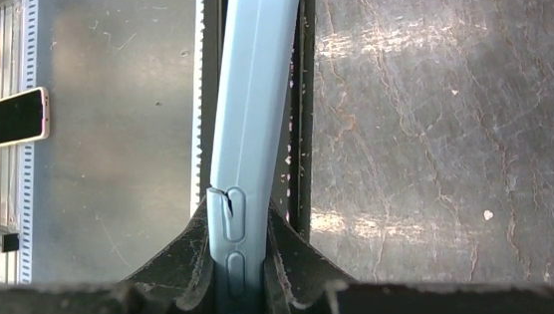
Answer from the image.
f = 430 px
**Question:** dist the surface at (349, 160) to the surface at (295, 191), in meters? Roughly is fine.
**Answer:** 0.06 m.

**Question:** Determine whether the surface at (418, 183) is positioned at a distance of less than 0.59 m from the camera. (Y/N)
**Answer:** Y.

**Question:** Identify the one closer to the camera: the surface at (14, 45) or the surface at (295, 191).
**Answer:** The surface at (295, 191).

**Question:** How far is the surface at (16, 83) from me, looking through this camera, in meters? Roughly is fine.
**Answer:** 0.69 m.

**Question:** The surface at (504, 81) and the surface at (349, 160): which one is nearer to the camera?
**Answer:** The surface at (504, 81).

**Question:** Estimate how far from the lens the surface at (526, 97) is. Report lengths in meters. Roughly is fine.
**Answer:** 0.33 m.

